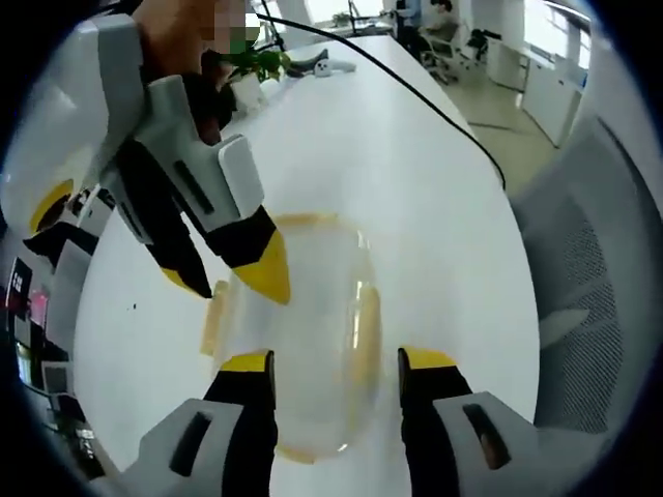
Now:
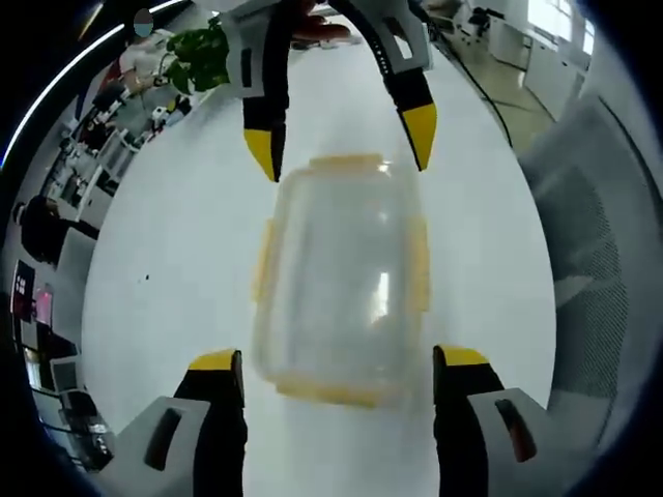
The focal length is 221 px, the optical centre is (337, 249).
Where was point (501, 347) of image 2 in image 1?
hidden
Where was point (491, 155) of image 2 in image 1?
[477, 195]
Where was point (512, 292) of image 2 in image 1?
[488, 350]
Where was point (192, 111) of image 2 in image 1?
hidden
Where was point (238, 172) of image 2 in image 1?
hidden
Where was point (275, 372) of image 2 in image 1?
hidden
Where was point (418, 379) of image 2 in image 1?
[376, 434]
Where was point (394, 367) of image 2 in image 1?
[352, 421]
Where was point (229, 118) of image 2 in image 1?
hidden
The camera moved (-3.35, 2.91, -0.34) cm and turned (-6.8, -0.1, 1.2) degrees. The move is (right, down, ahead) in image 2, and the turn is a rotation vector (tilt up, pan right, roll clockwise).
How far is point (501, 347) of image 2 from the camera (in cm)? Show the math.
In image 1: hidden, so can't triangulate
Estimated depth ≈ 15.1 cm
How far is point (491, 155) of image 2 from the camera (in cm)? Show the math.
In image 1: (477, 195)
Lens distortion: too large to triangulate
Estimated depth ≈ 22.5 cm
